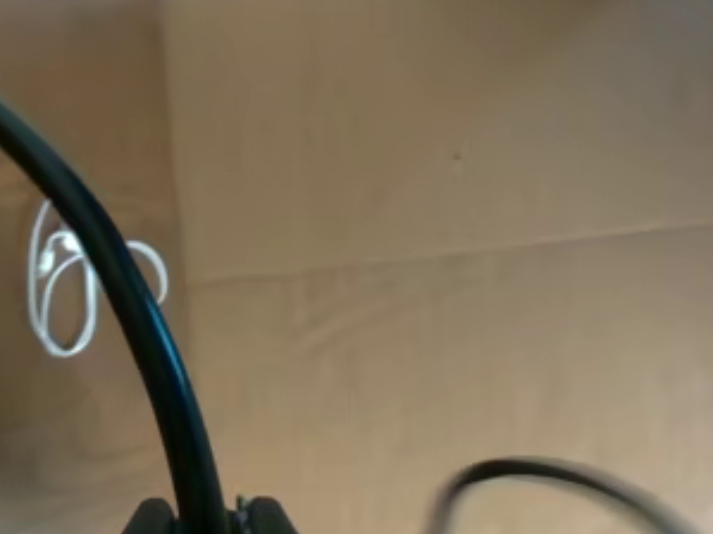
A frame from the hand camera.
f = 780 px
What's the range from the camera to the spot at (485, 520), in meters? 1.007 meters.
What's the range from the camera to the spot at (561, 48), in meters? 1.001 meters.
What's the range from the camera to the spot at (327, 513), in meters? 1.009 meters.
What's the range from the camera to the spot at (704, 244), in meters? 1.000 meters.
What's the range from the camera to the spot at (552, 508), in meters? 1.007 meters.
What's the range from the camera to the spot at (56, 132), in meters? 0.642 meters.
